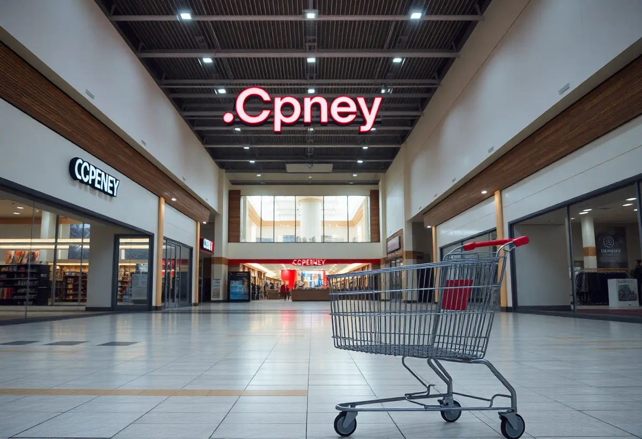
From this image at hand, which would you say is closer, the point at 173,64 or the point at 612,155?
the point at 612,155

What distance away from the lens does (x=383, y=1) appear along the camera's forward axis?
11.1 metres

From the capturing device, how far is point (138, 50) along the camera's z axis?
13023 mm

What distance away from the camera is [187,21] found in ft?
38.0

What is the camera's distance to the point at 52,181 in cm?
944

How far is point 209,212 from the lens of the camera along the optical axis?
24656mm

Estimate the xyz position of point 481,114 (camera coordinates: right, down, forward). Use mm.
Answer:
(4164, -2723, 12828)

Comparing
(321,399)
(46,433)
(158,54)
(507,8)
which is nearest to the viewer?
(46,433)

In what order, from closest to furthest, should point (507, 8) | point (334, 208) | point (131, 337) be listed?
1. point (131, 337)
2. point (507, 8)
3. point (334, 208)

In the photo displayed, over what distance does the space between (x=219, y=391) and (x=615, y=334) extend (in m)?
5.98

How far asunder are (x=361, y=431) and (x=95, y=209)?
10656 millimetres

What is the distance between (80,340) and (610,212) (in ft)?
31.4

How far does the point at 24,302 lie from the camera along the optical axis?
14508 millimetres

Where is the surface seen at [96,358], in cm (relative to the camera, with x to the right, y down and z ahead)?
(-226, 139, 497)

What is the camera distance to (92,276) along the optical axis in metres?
15.2

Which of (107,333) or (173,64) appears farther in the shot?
(173,64)

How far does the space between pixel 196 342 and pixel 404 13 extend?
895 cm

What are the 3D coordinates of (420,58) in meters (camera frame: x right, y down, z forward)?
(2.93, -4.74, 14.55)

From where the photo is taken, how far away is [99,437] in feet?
7.35

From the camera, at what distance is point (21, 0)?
24.8ft

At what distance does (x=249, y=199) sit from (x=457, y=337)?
1076 inches

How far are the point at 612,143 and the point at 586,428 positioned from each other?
740 centimetres

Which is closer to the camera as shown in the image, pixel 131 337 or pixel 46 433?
pixel 46 433
